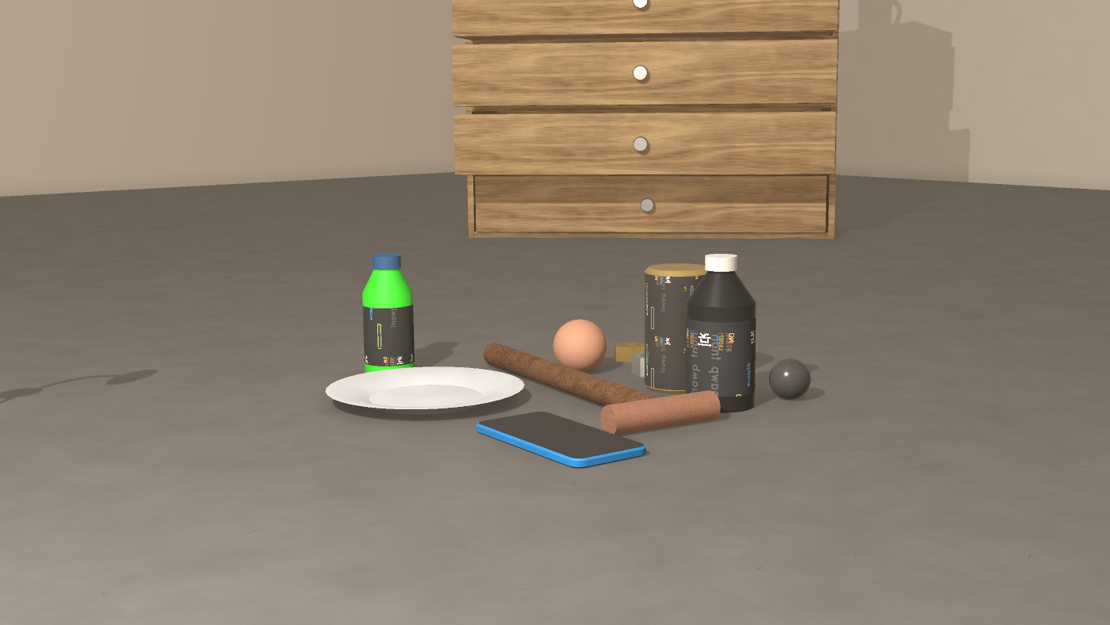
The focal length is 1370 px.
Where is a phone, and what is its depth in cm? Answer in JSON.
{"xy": [561, 439], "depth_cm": 114.4}
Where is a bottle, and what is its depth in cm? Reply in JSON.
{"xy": [721, 336], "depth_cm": 125.6}
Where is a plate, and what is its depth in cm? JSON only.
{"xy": [425, 389], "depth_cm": 135.9}
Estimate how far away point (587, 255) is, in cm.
246.2
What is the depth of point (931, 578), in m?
0.837
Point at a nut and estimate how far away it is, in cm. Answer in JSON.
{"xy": [627, 350], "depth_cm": 150.2}
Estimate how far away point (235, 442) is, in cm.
117.8
